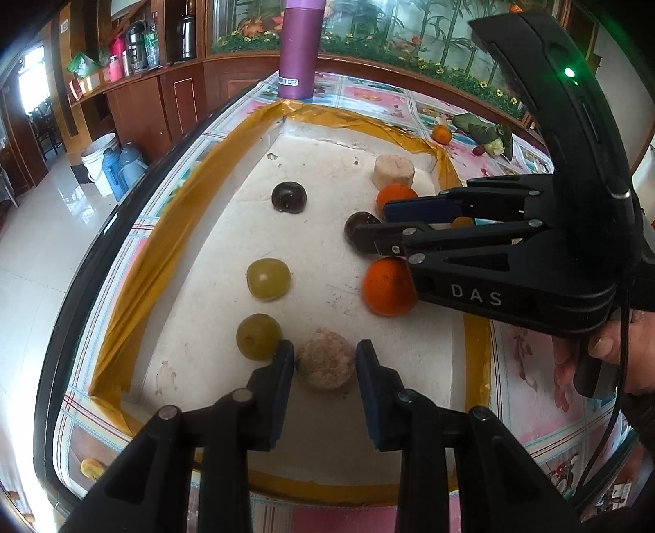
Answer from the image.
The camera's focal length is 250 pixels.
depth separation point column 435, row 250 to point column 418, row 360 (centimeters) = 3.9
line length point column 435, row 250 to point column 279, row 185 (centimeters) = 12.5
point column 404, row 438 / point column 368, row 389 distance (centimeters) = 2.5
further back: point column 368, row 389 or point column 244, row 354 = point column 244, row 354
